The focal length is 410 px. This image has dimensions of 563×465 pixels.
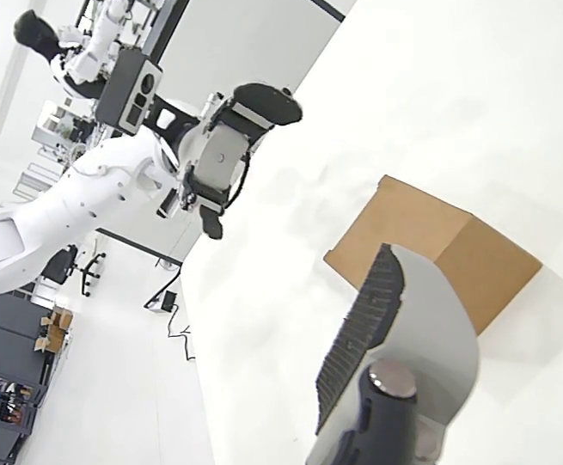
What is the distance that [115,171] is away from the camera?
51.9 cm

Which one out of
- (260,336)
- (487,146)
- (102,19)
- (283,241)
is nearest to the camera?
(487,146)

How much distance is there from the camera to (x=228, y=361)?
0.553 meters

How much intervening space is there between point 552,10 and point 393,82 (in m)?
0.171

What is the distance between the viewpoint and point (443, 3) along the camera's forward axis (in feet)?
1.701

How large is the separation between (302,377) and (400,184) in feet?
0.747

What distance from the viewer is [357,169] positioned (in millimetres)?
519

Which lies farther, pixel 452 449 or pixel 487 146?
pixel 487 146

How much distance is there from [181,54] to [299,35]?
25.9cm

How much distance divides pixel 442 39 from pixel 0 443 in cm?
540.3

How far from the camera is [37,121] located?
5.444 meters

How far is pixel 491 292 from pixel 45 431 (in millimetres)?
4641

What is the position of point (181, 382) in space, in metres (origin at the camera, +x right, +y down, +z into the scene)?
(-0.550, 0.829, 2.165)

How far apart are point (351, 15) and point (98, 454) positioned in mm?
2913

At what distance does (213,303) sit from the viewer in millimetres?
654

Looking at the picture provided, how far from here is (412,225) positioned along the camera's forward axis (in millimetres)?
296

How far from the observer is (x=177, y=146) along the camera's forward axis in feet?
1.412

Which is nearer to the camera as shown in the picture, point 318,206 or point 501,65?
point 501,65

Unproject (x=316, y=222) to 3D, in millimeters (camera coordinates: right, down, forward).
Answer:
(38, -11, 540)

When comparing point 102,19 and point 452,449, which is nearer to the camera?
point 452,449

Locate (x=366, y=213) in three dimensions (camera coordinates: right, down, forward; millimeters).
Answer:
(60, -13, 333)

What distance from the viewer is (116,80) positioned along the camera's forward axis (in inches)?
13.78

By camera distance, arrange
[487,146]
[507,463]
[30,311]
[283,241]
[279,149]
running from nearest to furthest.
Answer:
[507,463] → [487,146] → [283,241] → [279,149] → [30,311]
